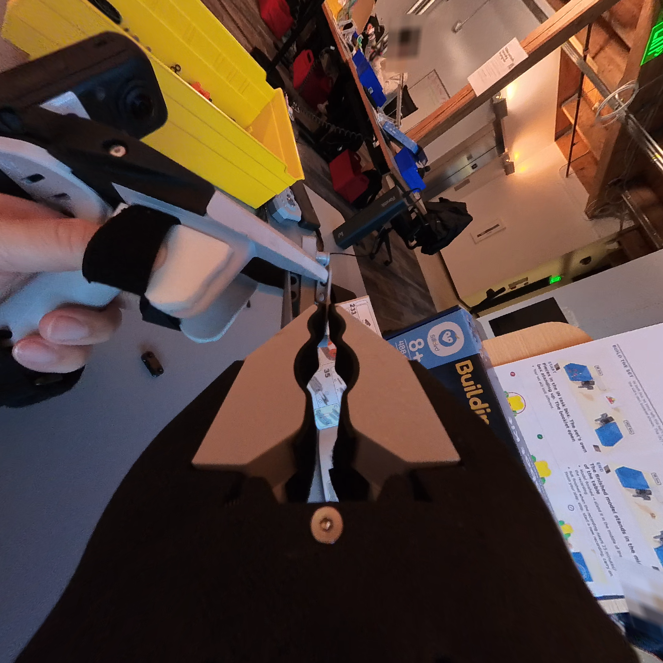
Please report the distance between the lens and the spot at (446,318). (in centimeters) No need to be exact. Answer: 36
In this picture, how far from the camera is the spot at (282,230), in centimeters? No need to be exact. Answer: 51
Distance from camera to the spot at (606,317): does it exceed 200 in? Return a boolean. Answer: false
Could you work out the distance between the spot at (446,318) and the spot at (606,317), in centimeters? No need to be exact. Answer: 447
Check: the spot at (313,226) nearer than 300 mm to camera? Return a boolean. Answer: false
